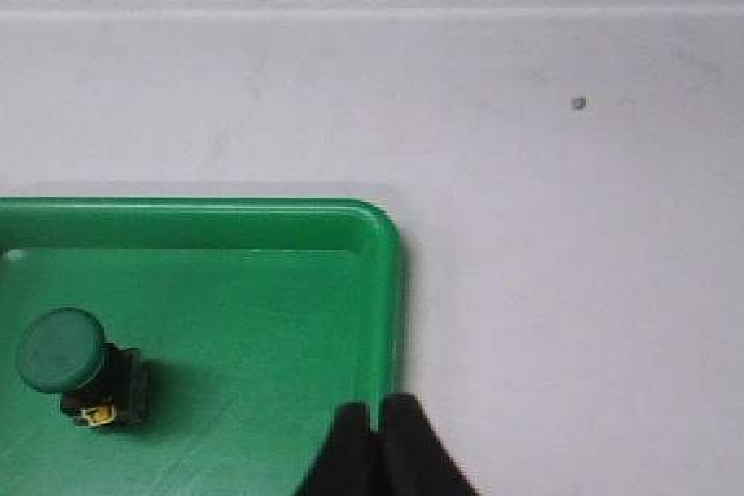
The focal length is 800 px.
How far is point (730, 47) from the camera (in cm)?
50.0
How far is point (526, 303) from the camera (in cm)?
42.7
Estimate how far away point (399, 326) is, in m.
0.42
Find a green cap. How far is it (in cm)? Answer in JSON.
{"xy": [61, 352], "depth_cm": 34.4}
